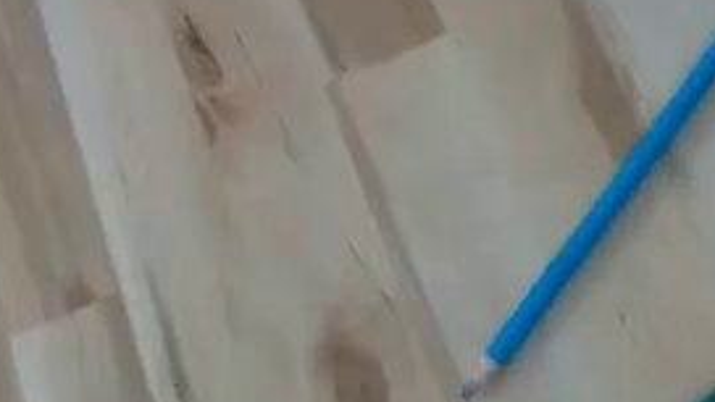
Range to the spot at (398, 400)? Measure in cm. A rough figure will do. about 26 cm
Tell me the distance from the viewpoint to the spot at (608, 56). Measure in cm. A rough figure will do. about 29 cm
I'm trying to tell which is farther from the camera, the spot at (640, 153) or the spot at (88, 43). the spot at (88, 43)
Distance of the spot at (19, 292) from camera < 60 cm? yes
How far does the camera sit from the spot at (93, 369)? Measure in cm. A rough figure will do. about 28 cm
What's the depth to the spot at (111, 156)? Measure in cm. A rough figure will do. about 30 cm
